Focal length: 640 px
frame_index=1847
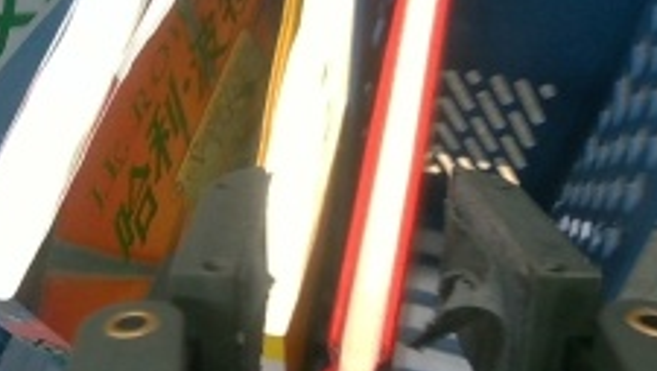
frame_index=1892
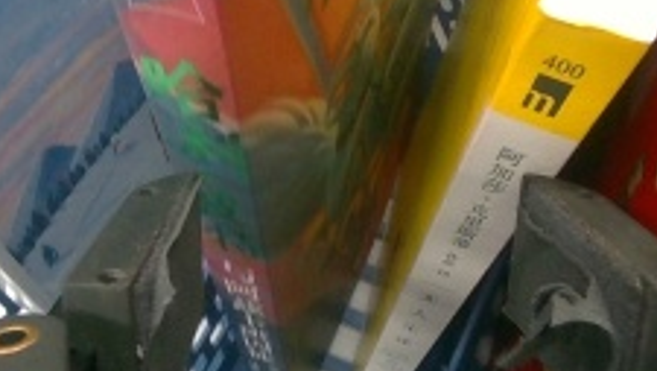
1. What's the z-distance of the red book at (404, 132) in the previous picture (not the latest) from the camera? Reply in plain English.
The distance between the lens and the red book at (404, 132) in the previous picture (not the latest) is 12.2cm.
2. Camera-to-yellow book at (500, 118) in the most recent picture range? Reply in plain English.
Relative to the camera, the yellow book at (500, 118) in the most recent picture sits at a depth of 8.8cm.
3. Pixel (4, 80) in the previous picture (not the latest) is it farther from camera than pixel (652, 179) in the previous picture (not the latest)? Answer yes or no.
yes
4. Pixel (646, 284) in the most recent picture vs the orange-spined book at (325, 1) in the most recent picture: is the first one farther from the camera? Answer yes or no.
no
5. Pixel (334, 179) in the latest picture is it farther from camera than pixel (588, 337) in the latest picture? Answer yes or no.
yes
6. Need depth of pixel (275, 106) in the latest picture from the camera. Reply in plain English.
Seen from the camera, pixel (275, 106) in the latest picture lies at a depth of 11.0cm.
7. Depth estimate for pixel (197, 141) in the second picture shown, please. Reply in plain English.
In camera coordinates, pixel (197, 141) in the second picture shown has a depth of 8.6cm.
